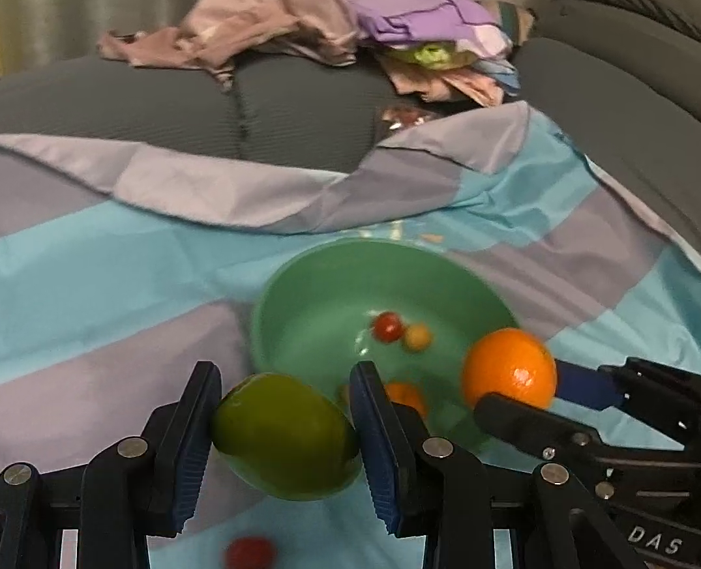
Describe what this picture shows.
Black grippers hold a green fruit and an orange one near a green bowl with small round items in it, on a blue and grey cloth, with clothes piled on a dark grey sofa behind.

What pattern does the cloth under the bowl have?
Wide stripes

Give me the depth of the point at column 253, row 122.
0.522 metres

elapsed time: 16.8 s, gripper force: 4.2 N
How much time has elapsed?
The elapsed time is 16.8 s.

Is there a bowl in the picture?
Yes, there is.

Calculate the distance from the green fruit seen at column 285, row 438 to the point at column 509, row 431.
0.096 metres

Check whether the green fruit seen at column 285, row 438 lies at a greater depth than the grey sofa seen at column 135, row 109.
no

